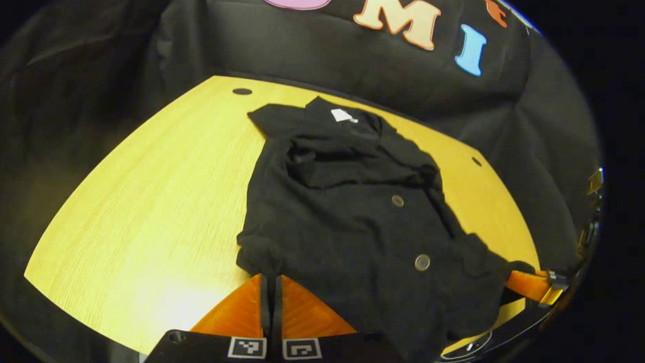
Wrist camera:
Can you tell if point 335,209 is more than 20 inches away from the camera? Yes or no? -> No
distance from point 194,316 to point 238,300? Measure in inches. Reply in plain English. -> roughly 3.4 inches
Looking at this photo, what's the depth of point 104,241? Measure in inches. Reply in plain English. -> Estimated at 5.2 inches.
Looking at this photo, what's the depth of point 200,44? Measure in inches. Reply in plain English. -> Roughly 23.5 inches from the viewpoint.
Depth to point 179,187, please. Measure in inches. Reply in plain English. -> 8.8 inches from the camera.
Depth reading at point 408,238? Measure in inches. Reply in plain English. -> Around 10.2 inches.
